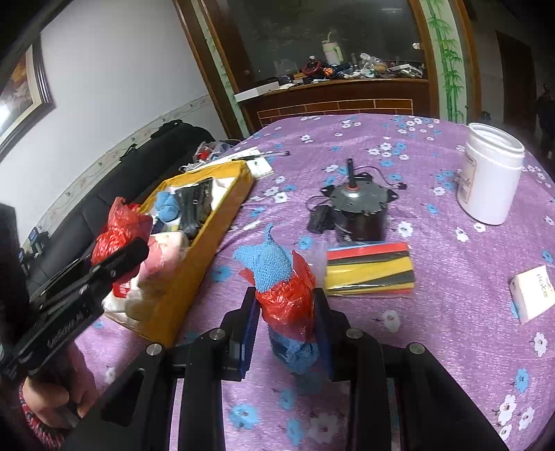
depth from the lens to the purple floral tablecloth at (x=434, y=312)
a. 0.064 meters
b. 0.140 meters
b
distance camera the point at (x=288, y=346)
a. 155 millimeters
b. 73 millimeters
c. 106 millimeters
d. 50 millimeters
c
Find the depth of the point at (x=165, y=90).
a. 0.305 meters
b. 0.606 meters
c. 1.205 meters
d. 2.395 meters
c
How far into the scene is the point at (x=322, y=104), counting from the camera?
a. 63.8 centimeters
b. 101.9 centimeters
b
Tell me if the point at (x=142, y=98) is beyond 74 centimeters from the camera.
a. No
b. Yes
b
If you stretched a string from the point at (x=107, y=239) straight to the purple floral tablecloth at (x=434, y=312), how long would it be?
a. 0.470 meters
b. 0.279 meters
b
